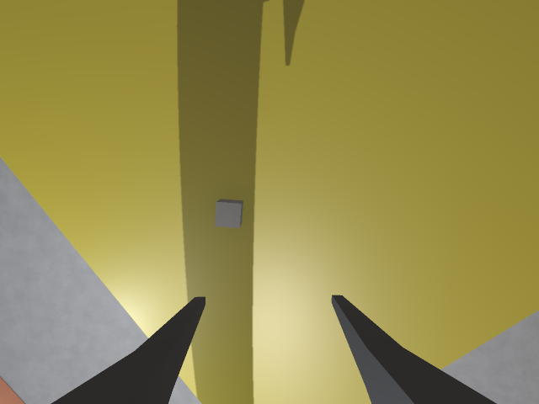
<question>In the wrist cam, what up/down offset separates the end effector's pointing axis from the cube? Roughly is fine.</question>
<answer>10 millimetres up</answer>
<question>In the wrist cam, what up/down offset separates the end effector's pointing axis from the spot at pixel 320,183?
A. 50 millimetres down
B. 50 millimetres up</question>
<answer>B.</answer>
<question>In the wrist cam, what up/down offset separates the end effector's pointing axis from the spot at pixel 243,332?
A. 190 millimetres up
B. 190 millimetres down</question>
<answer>B.</answer>
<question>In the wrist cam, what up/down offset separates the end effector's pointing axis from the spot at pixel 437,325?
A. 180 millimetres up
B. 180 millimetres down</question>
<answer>B.</answer>
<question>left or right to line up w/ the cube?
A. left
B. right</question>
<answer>A.</answer>
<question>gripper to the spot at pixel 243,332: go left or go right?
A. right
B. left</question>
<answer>B.</answer>
